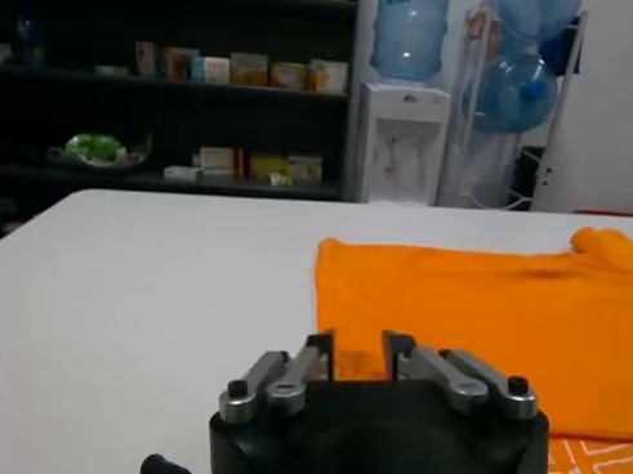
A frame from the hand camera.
Straight-line distance, the shirt at (548, 334) to the point at (168, 123): 72.8 inches.
From the camera's viewpoint, the farther of the point at (530, 330) and the point at (197, 410) is the point at (530, 330).
The shirt at (548, 334) is at a depth of 14.1 inches.
The distance between the lens and the point at (168, 123) is 74.5 inches.
From the lens, the point at (262, 120) is about 74.2 inches away.
As far as I can tell, the point at (295, 291) is 16.1 inches from the camera.
